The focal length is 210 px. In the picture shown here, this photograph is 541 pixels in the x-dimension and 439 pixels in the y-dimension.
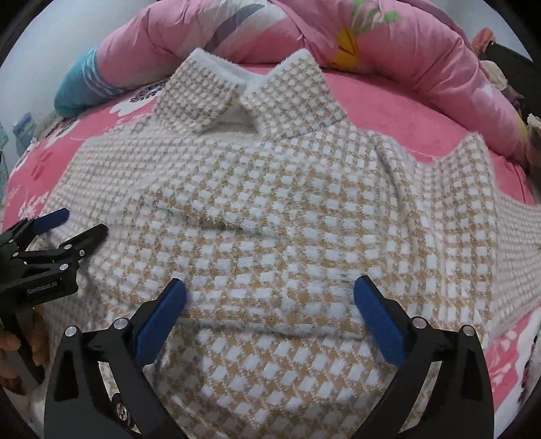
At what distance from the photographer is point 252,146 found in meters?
0.20

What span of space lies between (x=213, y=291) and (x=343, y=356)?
94 millimetres

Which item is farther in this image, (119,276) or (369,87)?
(369,87)

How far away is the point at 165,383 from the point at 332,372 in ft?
0.36

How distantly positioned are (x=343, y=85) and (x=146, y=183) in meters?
0.39

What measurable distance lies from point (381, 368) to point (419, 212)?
4.80 inches

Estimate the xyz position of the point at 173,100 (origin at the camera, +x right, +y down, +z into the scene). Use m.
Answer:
(-0.128, -0.167, 0.225)

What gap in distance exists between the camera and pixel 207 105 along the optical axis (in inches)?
8.40

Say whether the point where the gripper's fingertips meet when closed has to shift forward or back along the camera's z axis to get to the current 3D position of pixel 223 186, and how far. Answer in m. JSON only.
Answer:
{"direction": "forward", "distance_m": 0.040}

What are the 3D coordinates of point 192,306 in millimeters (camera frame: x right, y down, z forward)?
(-51, 55, 125)

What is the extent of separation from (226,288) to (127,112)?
493 mm

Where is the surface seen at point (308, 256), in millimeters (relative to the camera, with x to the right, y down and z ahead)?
(27, 23, 140)

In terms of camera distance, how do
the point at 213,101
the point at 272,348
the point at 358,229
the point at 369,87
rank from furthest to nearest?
the point at 369,87, the point at 213,101, the point at 358,229, the point at 272,348

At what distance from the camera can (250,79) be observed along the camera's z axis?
8.83 inches

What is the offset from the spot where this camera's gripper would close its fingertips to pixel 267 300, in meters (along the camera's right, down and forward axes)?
(-0.002, 0.011, -0.006)

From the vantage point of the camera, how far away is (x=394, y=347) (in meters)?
0.07

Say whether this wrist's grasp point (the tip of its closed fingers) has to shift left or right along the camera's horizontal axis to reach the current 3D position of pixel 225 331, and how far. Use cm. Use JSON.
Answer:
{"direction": "left", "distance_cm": 2.9}

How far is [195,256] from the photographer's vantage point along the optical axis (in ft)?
0.47

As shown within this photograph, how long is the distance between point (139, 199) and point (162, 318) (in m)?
0.12

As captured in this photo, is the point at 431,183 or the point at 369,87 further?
the point at 369,87

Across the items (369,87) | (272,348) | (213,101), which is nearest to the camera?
(272,348)

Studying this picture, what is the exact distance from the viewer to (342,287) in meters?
0.13

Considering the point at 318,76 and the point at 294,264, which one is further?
the point at 318,76

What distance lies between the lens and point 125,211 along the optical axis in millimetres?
160

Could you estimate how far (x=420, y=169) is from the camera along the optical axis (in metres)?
0.19

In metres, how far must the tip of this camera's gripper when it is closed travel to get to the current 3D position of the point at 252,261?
0.02

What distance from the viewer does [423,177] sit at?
7.14 inches
